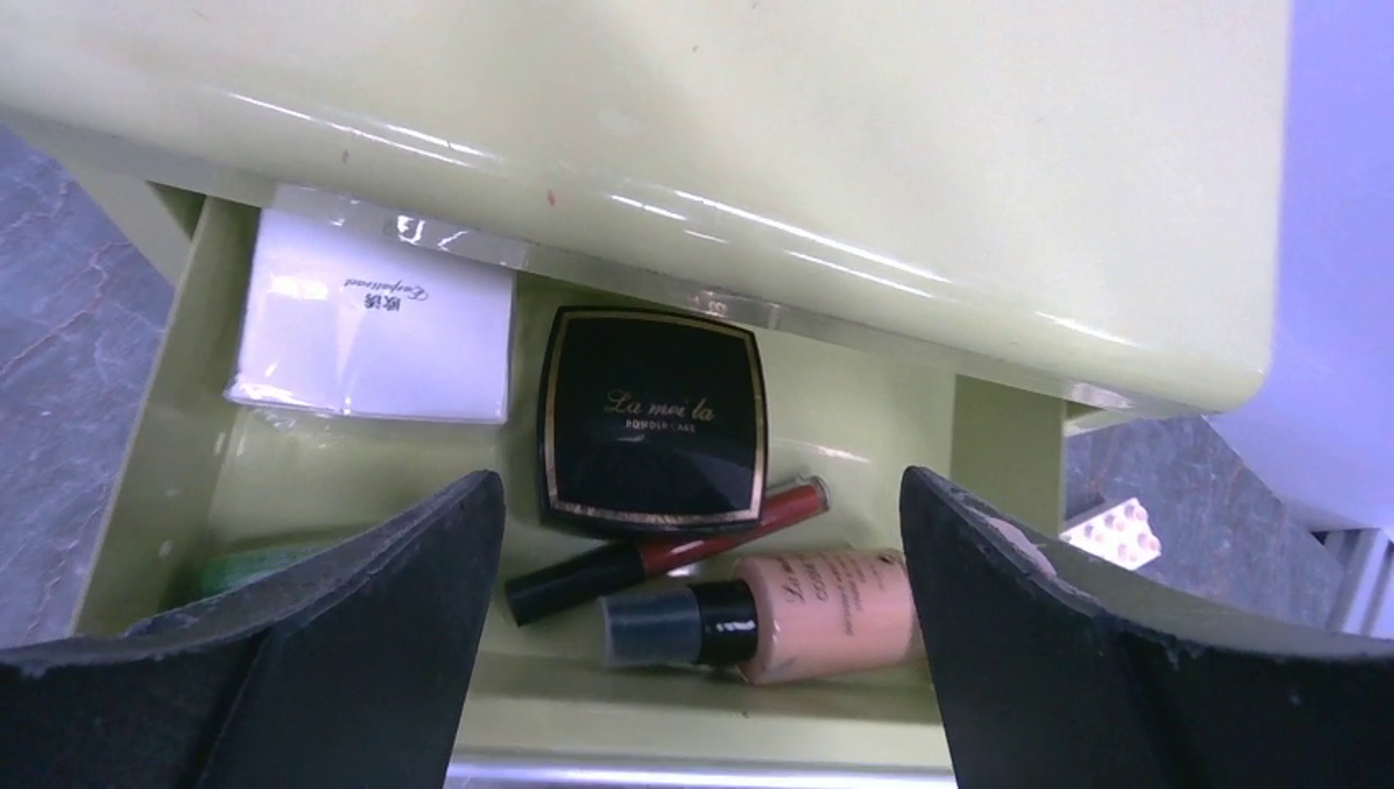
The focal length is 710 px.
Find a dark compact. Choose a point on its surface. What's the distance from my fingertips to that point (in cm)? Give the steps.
Where the fingertips would meet: at (699, 486), depth ≈ 14.9 cm
Dark compact: at (651, 403), depth ≈ 20.3 cm
Forward = object depth − fingertip depth = 20.3 − 14.9 = 5.4 cm
Right of the fingertips ≈ -1.4 cm
Down from the fingertips ≈ -1.7 cm
Distance = √(forward² + right² + down²) = √(5.4² + (-1.4)² + (-1.7)²) = 5.8 cm
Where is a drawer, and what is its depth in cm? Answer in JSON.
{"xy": [239, 475], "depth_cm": 18.7}
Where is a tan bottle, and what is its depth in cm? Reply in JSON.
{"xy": [811, 617], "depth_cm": 19.6}
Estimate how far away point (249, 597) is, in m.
0.084
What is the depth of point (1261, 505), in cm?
42.8
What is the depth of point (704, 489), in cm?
20.1
